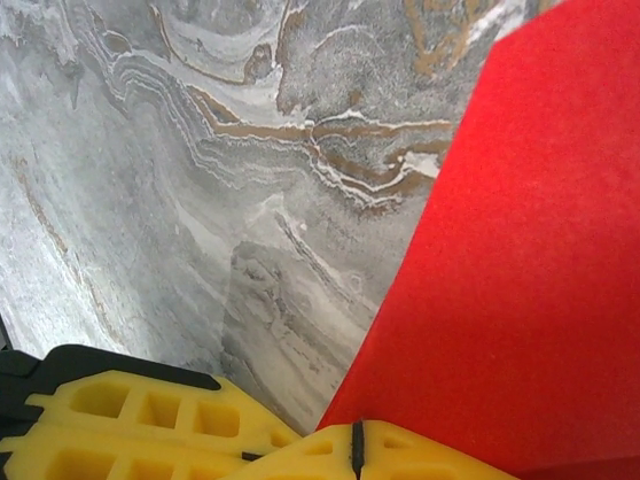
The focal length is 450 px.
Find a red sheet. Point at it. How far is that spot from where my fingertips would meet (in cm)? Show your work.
Where the fingertips would meet: at (357, 445), depth: about 9.3 cm
Red sheet: at (543, 338), depth: about 6.3 cm
Ahead = object depth - fingertip depth = 6.3 - 9.3 = -3.0 cm
Right of the fingertips: about 2.6 cm
Down from the fingertips: about -2.7 cm
Distance = sqrt(ahead^2 + right^2 + down^2) = sqrt((-3.0)^2 + 2.6^2 + (-2.7)^2) = 4.8 cm
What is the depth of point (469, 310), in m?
0.070
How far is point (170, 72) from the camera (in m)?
0.115
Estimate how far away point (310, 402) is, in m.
0.107
